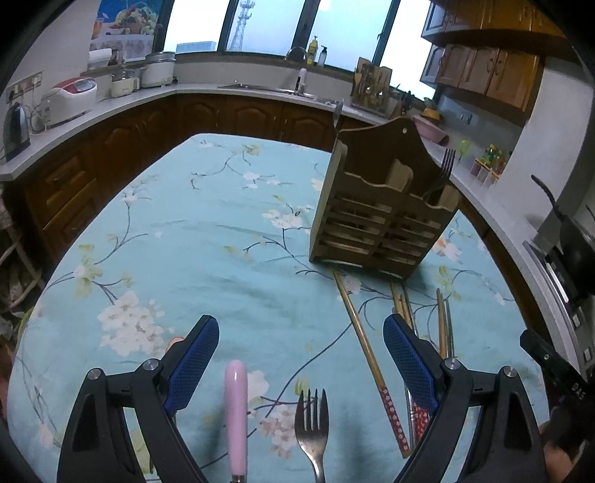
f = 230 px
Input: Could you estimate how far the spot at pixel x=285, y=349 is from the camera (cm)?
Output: roughly 20.6 centimeters
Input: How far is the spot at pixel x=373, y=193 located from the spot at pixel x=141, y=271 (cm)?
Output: roughly 27.5 centimeters
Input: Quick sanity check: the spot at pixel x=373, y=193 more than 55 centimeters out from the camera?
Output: no
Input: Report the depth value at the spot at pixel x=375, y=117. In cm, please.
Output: roughly 151.4 centimeters
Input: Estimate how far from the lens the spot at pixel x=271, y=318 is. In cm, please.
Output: roughly 22.7 centimeters
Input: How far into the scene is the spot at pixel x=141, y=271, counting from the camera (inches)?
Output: roughly 9.1 inches
